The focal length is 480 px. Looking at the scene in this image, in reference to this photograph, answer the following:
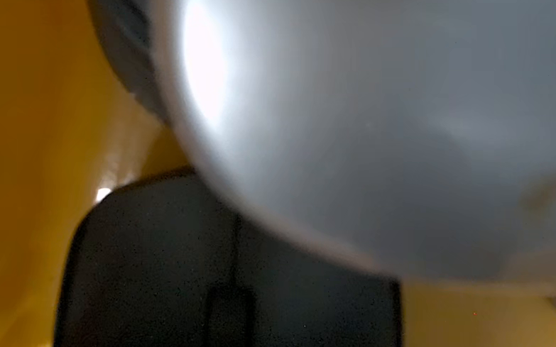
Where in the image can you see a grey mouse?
(522, 3)

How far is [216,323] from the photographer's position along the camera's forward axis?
3.00 inches

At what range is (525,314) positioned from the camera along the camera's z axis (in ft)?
0.342

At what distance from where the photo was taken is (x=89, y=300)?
7.5 centimetres

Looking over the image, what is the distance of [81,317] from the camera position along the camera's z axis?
0.247 feet

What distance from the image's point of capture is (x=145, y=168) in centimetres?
8.9

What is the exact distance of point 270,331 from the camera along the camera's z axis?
7.7cm
